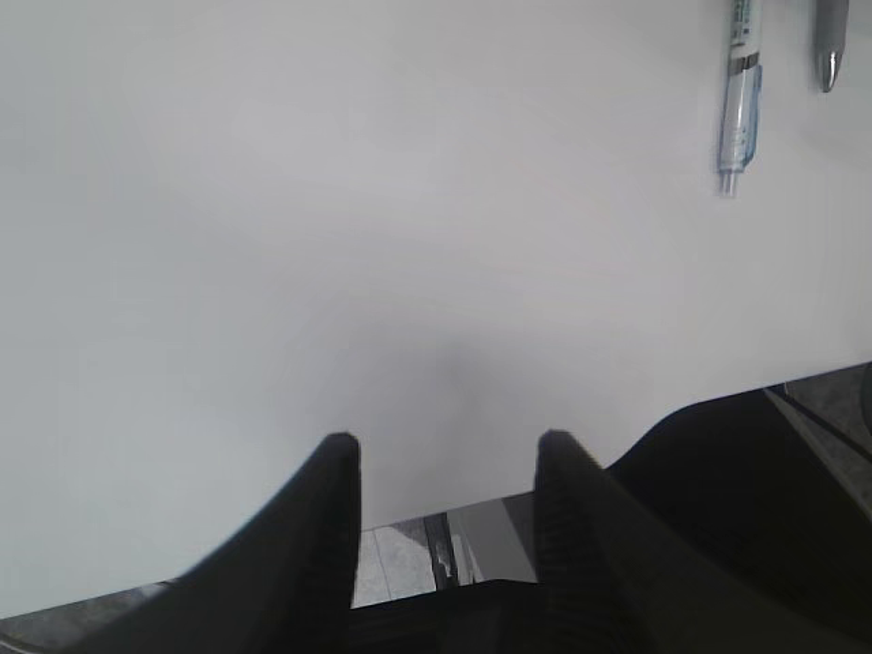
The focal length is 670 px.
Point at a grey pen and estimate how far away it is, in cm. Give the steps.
Location: (827, 41)
Edges: (811, 44), (845, 47)
Size in pixels = √((845 − 811)² + (47 − 44)²) = 34 px
True size ≈ 1.3 cm
Distance from the camera = focal length × true size ÷ size in pixels = 670 × 1.3 ÷ 34 = 25.6 cm
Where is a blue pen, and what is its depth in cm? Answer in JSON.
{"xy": [739, 102], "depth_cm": 27.2}
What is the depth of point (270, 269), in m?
0.278
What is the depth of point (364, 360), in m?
0.290
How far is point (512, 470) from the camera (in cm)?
30.8
